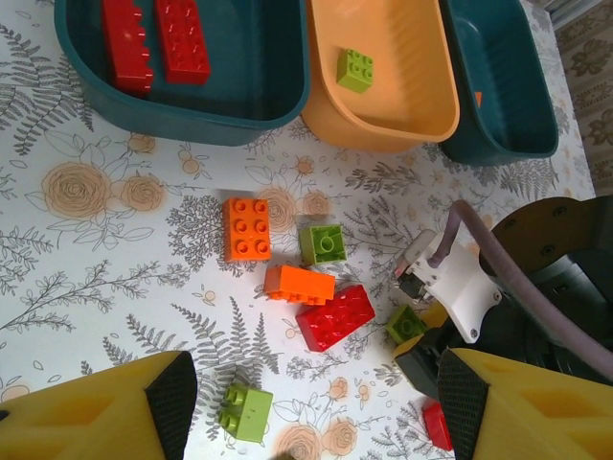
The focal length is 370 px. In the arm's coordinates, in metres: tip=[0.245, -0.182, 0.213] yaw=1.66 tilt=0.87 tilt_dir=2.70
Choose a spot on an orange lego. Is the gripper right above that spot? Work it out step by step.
Orange lego: pixel (245, 215)
Spot straight below the gripper: (170, 347)
Offset right in the image ≈ 0.043 m
Offset up in the image ≈ 0.098 m
Image right, in the arm's axes = (cos(yaw), sin(yaw)) = (cos(1.66), sin(1.66)) = (-0.089, 0.996)
Image up, in the arm's axes = (-sin(yaw), cos(yaw)) = (-0.996, -0.089)
Move = offset right × image right + offset up × image up = 0.043 × (-0.089, 0.996) + 0.098 × (-0.996, -0.089) = (-0.101, 0.034) m
Target = tip + move = (0.245, -0.182) + (-0.101, 0.034) = (0.144, -0.148) m
Length of the move = √((-0.101)² + 0.034²) = 0.107 m
Lined up (within 0.02 m)? 0.107 ≥ 0.02, so no
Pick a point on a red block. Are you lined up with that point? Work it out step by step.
Red block: pixel (329, 323)
Spot straight below the gripper: (170, 347)
Offset right in the image ≈ 0.118 m
Offset up in the image ≈ 0.017 m
Image right, in the arm's axes = (cos(yaw), sin(yaw)) = (cos(1.66), sin(1.66)) = (-0.089, 0.996)
Image up, in the arm's axes = (-sin(yaw), cos(yaw)) = (-0.996, -0.089)
Move = offset right × image right + offset up × image up = 0.118 × (-0.089, 0.996) + 0.017 × (-0.996, -0.089) = (-0.027, 0.116) m
Target = tip + move = (0.245, -0.182) + (-0.027, 0.116) = (0.218, -0.066) m
Length of the move = √((-0.027)² + 0.116²) = 0.119 m
Lined up (within 0.02 m)? 0.119 ≥ 0.02, so no
